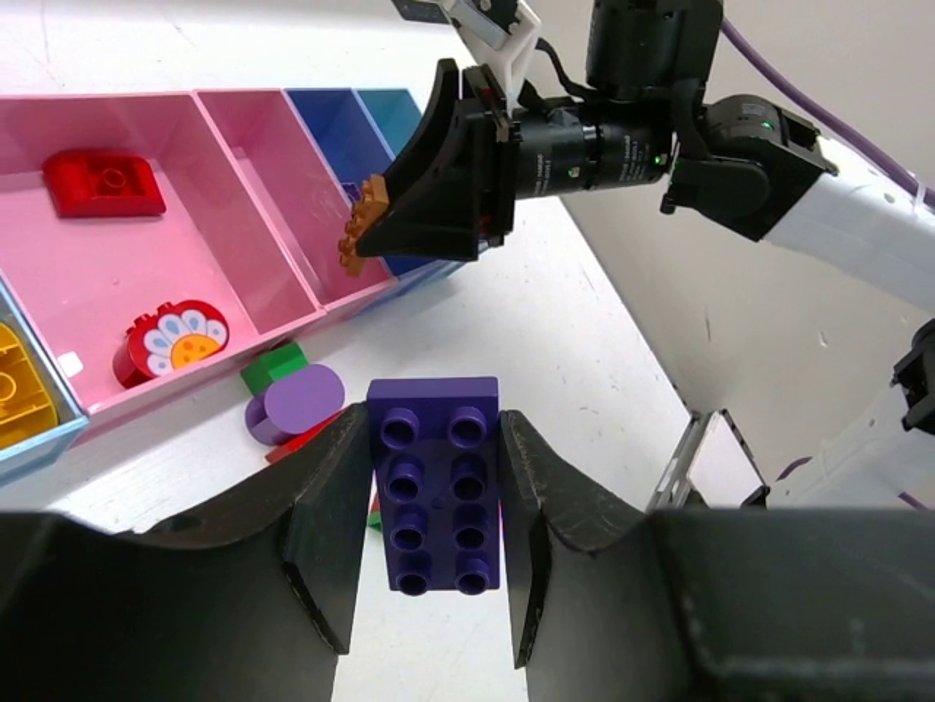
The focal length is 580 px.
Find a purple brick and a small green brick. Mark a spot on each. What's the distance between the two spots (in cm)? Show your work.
Purple brick: pixel (433, 427), depth ≈ 13.6 cm
Small green brick: pixel (287, 359), depth ≈ 38.7 cm
Offset across the image ≈ 11.0 cm
Depth offset = 38.7 − 13.6 = 25.1 cm
Distance = √(offset across the image² + depth offset²) = √(11.0² + 25.1²) = 27.4 cm
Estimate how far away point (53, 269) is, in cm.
33.4
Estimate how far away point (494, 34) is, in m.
0.298
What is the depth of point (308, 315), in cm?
36.0
